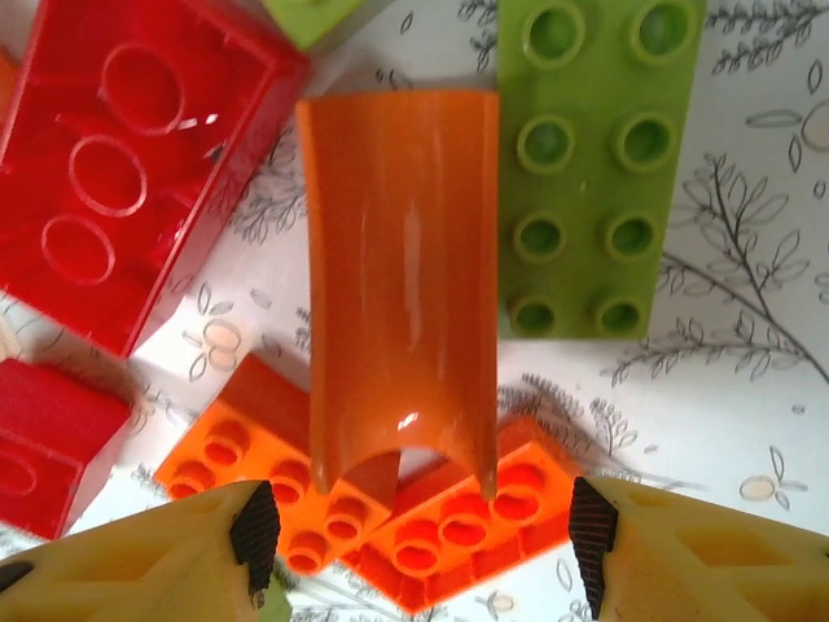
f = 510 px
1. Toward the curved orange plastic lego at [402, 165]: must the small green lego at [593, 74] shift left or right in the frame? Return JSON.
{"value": "left"}
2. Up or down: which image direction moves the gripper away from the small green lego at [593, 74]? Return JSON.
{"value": "down"}
